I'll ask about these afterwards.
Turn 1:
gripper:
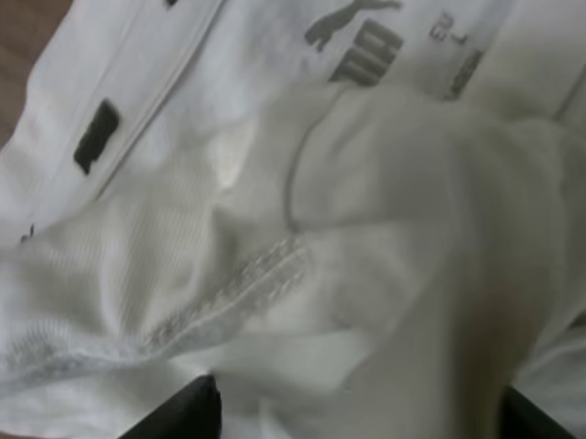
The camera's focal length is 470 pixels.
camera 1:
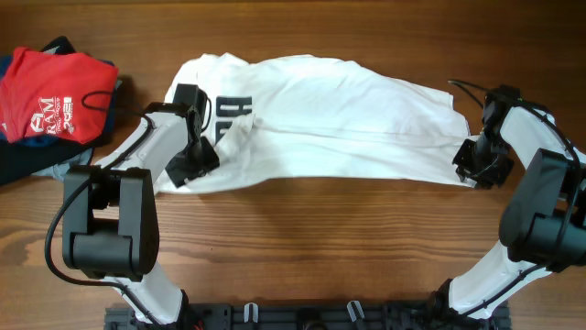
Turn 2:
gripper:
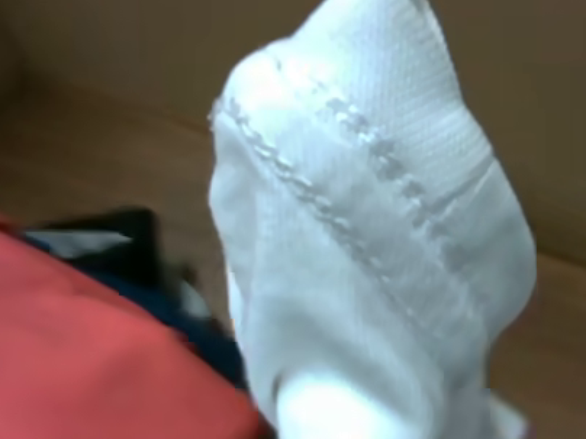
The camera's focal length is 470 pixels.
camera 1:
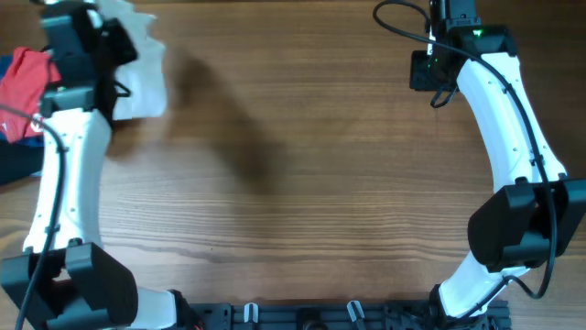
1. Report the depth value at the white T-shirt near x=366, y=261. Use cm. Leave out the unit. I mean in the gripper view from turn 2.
7.1
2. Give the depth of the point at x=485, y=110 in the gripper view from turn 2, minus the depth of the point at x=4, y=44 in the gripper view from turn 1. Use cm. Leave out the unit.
25.3
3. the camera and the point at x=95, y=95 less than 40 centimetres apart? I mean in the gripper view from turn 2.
no
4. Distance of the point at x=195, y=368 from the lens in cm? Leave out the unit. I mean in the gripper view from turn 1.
10.9
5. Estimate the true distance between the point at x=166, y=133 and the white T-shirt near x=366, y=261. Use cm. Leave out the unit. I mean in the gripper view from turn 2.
47.5
